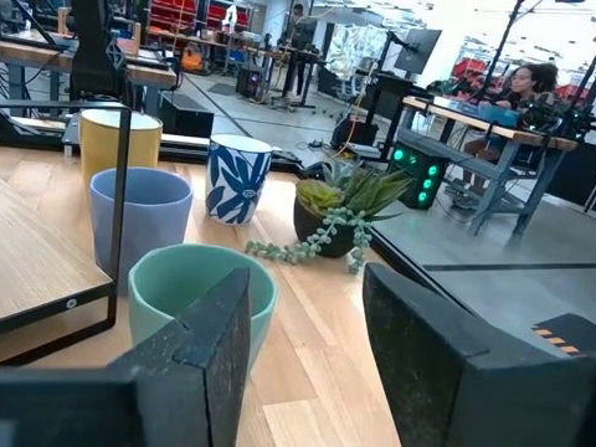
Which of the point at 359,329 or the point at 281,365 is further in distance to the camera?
the point at 359,329

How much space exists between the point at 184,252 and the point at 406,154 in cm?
357.1

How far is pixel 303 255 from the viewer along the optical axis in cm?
48.5

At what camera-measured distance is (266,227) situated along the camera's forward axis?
555 mm

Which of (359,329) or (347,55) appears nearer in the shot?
(359,329)

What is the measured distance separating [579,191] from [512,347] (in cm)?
563.2

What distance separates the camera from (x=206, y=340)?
2.60 inches

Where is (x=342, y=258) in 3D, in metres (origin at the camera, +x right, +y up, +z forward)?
(0.055, -0.045, 0.521)

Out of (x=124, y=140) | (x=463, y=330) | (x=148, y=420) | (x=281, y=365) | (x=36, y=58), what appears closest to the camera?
(x=148, y=420)

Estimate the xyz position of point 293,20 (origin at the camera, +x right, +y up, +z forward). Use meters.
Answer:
(-0.058, 2.378, 4.673)

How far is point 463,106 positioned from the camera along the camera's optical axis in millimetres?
3295

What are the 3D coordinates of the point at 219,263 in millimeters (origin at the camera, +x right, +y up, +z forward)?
(-55, -28, 272)

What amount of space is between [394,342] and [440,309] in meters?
0.013

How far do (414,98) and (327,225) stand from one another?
324.6 centimetres

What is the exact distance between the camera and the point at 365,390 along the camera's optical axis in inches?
12.65

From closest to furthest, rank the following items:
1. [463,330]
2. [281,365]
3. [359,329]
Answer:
[463,330] → [281,365] → [359,329]

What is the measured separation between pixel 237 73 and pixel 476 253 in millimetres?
3531

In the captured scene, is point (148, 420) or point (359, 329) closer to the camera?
point (148, 420)

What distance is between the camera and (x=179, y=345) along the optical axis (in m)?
0.064

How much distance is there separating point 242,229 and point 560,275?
10.823ft

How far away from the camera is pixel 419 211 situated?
372.1 cm

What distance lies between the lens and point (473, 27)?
4.011 meters

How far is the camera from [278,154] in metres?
0.842
